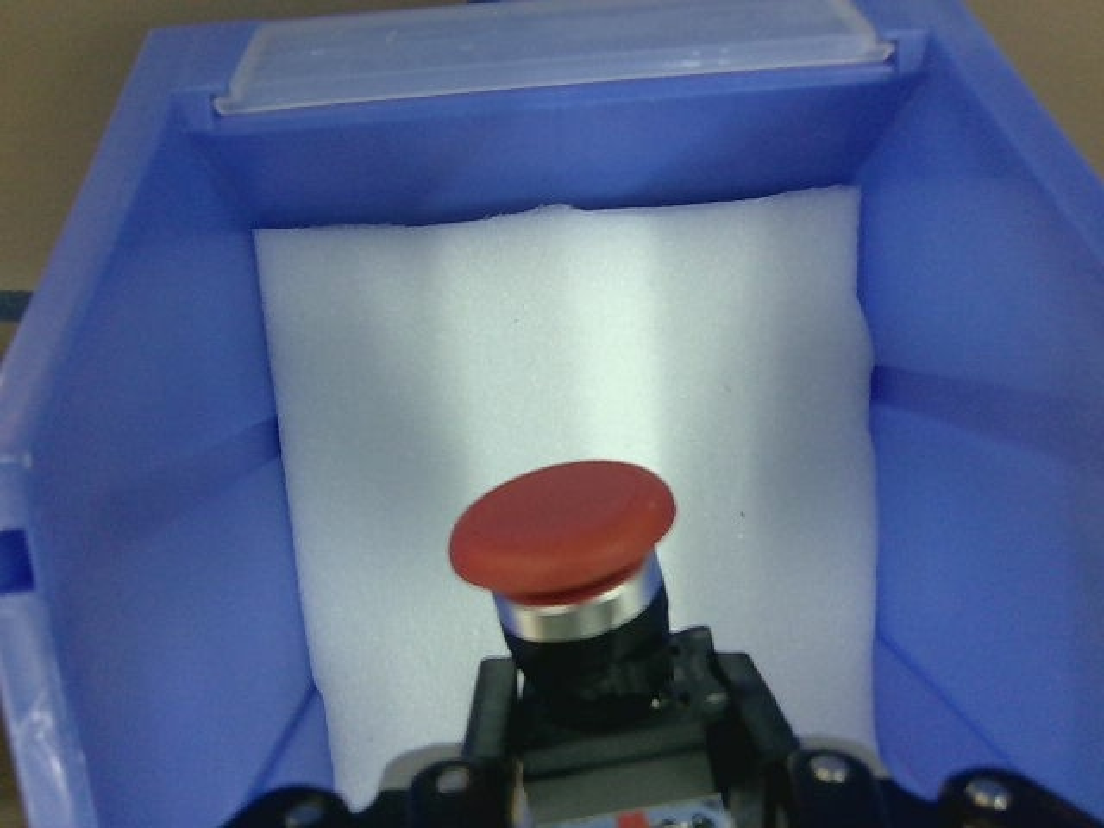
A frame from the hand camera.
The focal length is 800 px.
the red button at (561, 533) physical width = 4.1 centimeters
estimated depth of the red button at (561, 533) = 13.7 centimeters
